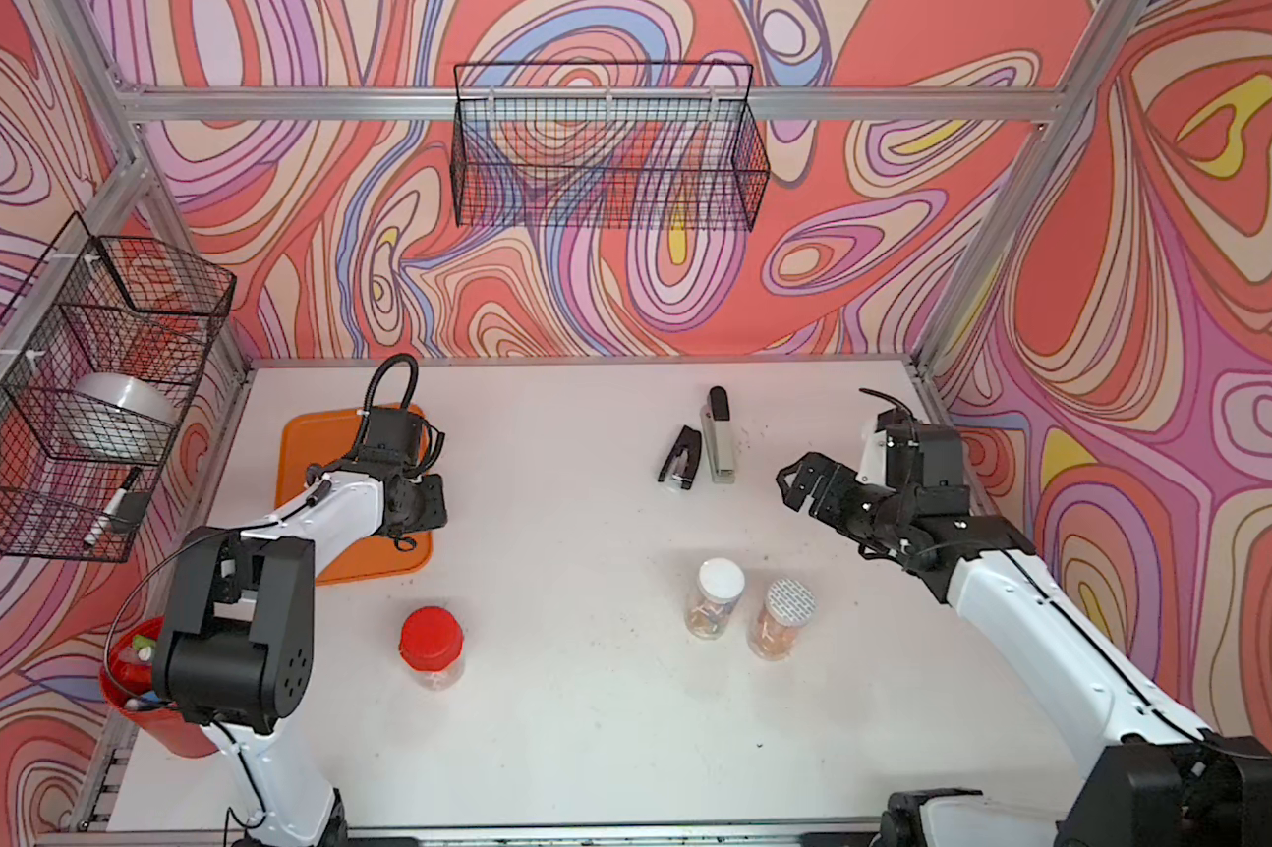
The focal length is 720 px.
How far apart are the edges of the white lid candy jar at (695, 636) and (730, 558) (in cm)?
12.2
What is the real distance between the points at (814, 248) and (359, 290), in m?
0.72
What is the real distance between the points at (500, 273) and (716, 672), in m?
0.66
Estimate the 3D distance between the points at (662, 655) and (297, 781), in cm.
46.3
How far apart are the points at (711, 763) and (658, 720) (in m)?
0.07
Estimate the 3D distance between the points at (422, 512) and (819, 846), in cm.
57.0
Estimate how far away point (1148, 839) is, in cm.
39.8
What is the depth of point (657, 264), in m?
1.13
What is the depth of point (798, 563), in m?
0.99
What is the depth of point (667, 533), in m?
1.03
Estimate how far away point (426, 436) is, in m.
0.83
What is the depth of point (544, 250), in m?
1.11
